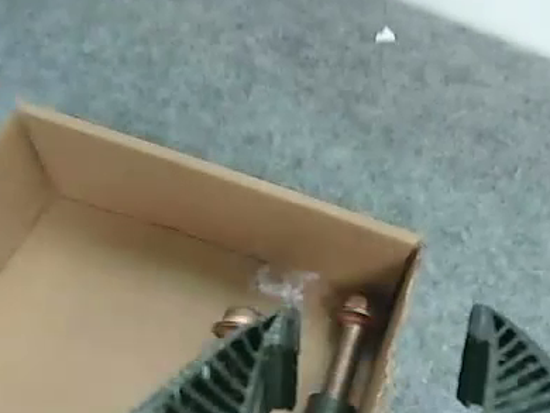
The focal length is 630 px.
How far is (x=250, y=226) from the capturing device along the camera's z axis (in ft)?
0.804

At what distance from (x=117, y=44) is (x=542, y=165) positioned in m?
0.218

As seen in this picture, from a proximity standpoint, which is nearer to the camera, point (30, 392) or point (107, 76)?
point (30, 392)

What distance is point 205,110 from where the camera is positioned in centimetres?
30.9

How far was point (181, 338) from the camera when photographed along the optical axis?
249 millimetres

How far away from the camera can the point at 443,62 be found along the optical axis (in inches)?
12.86

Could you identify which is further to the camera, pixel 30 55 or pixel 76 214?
pixel 30 55

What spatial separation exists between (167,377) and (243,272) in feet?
0.161

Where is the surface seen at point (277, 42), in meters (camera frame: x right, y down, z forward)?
(0.001, -0.085, 0.332)

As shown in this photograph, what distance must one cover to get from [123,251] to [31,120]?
2.43 inches

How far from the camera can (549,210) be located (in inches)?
11.01

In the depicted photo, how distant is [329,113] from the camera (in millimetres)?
308

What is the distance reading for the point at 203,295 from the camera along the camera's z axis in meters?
0.257

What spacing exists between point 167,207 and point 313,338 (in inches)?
3.03

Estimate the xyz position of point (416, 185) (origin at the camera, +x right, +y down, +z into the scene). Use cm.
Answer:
(6.5, -1.0, 28.7)

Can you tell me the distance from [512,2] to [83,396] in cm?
26.8

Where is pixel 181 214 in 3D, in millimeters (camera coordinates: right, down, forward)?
(-37, 3, 257)

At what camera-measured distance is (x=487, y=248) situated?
0.270m

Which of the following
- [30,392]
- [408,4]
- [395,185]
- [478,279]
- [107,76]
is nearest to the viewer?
[30,392]

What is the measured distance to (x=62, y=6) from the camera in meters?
0.344

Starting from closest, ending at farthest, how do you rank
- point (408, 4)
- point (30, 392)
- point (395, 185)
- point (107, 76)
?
point (30, 392), point (395, 185), point (107, 76), point (408, 4)

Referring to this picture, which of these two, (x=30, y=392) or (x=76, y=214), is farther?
(x=76, y=214)

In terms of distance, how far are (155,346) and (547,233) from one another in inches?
6.82
